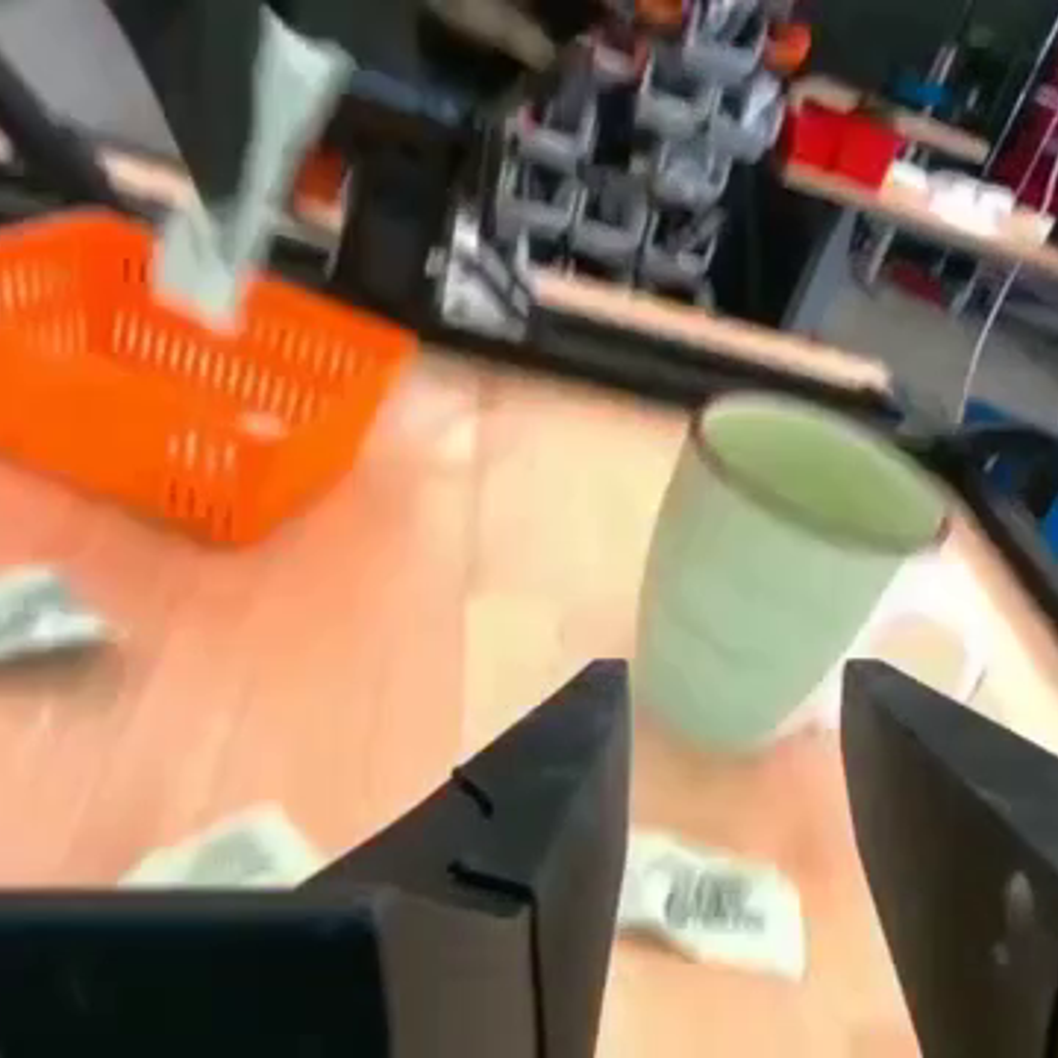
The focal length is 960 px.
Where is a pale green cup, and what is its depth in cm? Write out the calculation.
Location: (730, 677)
Edges: (668, 491), (848, 646)
Span in pixels = sqrt((848 - 668)^2 + (646 - 491)^2) = 238 px
Physical span ≈ 7.3 cm
Distance from the camera = focal length * physical span / span in pixels = 960 * 7.3 / 238 = 29.4 cm
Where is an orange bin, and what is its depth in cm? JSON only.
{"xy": [201, 424], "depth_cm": 31.1}
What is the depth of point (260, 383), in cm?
41.2
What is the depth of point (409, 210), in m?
0.49
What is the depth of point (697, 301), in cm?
220.5
